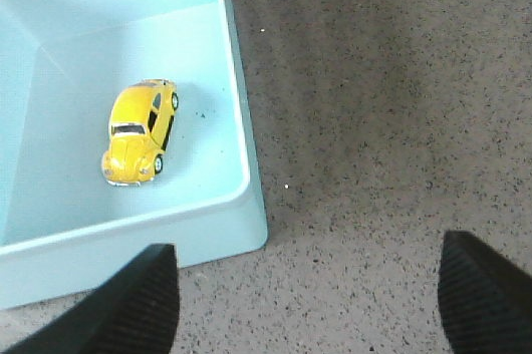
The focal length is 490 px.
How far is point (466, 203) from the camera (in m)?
0.381
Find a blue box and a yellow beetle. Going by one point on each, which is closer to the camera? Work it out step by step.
Blue box: at (105, 10), depth ≈ 52.7 cm
Yellow beetle: at (144, 109), depth ≈ 42.2 cm
Depths: 42.2 < 52.7
Closer to the camera: yellow beetle
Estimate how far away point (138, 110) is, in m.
0.420
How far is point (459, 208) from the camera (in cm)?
37.9
